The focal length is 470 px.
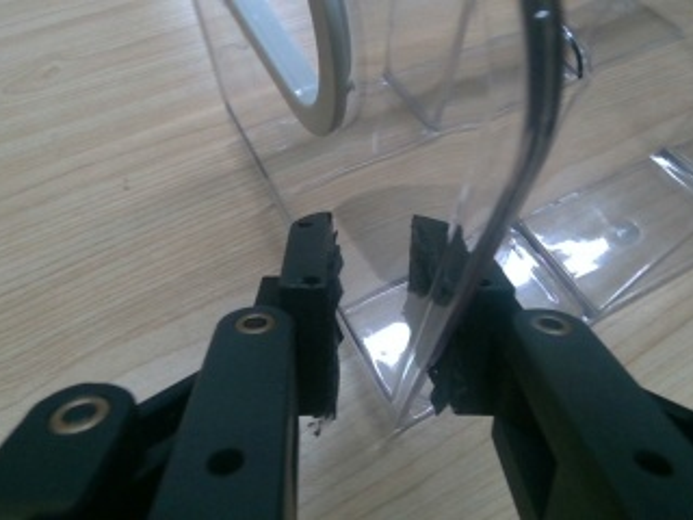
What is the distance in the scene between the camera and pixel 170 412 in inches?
2.76

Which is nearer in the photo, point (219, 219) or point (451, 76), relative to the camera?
point (219, 219)

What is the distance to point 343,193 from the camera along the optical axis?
195 millimetres

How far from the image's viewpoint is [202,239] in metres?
0.185

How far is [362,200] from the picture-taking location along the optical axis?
194 mm

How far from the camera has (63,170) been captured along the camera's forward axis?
202mm

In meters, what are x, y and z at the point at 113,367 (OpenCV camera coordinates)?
(-0.080, 0.037, 0.160)

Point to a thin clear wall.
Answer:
[525,163]

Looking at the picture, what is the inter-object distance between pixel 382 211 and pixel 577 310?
0.082 m

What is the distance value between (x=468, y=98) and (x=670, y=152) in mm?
91

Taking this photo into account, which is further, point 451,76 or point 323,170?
point 451,76

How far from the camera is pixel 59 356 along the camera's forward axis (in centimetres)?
16.2

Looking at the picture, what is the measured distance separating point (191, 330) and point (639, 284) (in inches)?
6.51

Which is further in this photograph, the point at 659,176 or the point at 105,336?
the point at 659,176

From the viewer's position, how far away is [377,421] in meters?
0.151

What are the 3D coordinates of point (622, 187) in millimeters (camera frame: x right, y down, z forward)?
(116, -31, 196)

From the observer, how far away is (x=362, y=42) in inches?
9.50

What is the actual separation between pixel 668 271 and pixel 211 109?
0.204m
